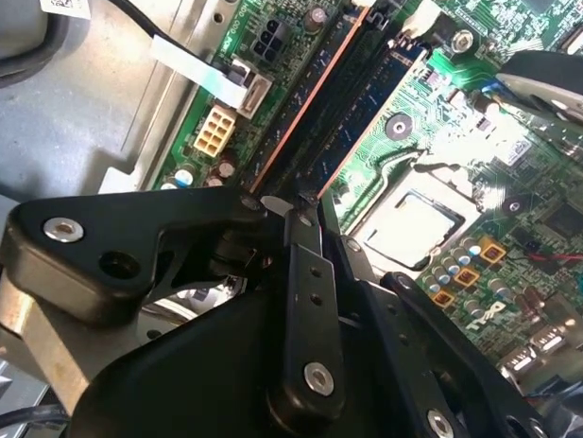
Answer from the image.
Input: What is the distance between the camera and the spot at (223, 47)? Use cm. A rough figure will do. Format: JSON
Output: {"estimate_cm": 14}
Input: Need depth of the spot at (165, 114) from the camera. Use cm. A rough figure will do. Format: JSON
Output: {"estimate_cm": 17}
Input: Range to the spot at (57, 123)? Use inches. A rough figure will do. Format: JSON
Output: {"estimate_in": 7}
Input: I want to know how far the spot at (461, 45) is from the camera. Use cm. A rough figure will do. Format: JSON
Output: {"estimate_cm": 14}
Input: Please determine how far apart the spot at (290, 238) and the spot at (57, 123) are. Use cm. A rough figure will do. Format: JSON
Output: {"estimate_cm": 14}
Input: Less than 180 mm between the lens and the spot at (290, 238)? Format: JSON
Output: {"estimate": true}
